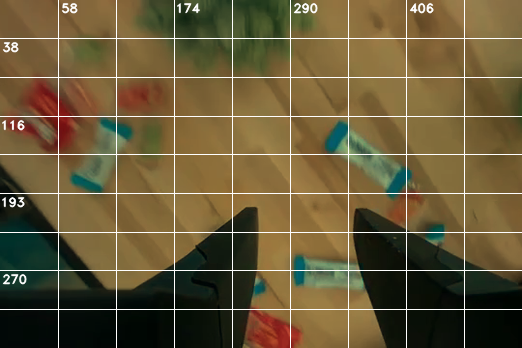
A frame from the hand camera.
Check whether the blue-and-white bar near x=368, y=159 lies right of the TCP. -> Yes
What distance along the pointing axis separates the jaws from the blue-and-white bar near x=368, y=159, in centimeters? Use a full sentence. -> In the gripper's forward direction, the gap from the tips to the blue-and-white bar near x=368, y=159 measures 21.7 cm.
